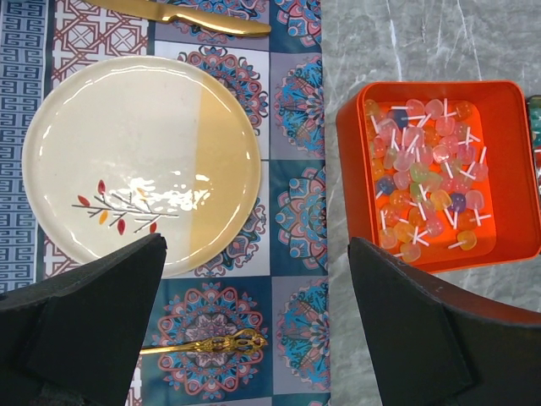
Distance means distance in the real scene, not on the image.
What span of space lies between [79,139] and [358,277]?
279 millimetres

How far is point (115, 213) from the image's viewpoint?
0.30 meters

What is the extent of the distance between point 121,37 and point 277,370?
358 mm

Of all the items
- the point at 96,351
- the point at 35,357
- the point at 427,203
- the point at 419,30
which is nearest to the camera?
the point at 35,357

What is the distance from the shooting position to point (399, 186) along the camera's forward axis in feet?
1.16

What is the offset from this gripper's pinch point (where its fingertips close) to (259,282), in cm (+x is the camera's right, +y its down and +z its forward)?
(-0.3, 5.8, 17.8)

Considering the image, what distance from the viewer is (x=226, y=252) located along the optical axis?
1.058 feet

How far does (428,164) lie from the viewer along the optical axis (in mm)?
364

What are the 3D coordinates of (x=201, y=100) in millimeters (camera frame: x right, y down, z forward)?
(-66, -102, 320)

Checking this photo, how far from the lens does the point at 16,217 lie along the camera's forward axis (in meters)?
0.29

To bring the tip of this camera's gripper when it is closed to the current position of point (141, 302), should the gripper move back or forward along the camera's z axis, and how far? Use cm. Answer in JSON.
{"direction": "back", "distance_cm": 2.5}

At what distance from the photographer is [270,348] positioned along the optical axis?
32.4cm

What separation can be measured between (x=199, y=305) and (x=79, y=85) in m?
0.23

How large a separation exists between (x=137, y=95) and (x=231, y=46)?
10.8 cm

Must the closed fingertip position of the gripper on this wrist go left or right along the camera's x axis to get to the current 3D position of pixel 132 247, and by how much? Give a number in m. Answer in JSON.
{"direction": "left", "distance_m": 0.045}

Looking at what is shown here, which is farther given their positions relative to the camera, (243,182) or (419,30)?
(419,30)

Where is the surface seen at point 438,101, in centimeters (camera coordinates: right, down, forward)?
(19.1, -11.7, 37.0)

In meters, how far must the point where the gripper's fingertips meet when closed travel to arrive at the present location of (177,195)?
0.18

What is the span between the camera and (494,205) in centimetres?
38.2

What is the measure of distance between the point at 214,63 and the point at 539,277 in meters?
0.45

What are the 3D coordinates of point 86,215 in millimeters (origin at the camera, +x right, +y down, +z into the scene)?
(-164, 9, 295)

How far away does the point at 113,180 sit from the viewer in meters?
0.30

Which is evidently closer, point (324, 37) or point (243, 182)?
point (243, 182)

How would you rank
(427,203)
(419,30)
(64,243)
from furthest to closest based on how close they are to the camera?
(419,30), (427,203), (64,243)

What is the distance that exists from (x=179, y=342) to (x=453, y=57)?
439 millimetres

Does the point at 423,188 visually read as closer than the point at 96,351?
No

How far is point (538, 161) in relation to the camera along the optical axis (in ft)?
1.26
